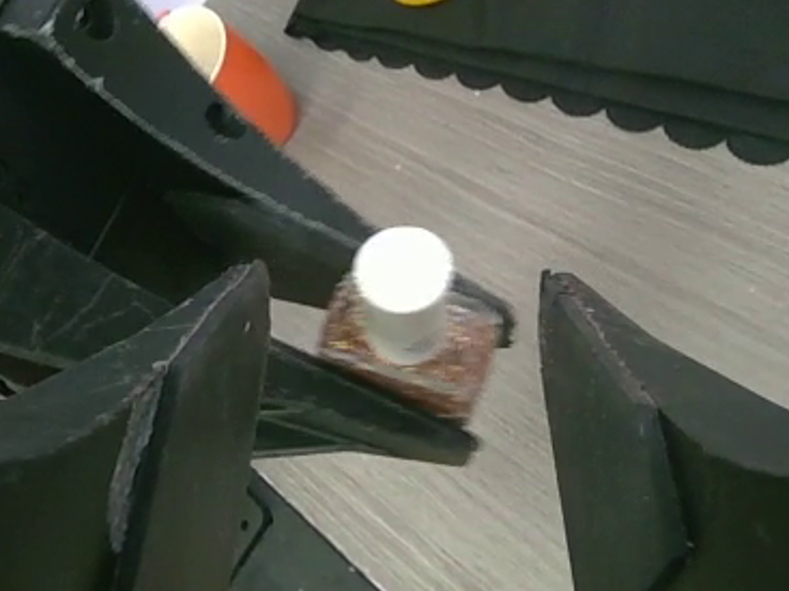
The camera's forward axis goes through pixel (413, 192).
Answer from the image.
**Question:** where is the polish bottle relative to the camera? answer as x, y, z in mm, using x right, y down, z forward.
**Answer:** (-1, 25, 148)

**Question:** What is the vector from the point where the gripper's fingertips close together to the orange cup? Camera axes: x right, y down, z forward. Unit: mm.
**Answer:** (-128, -111, 413)

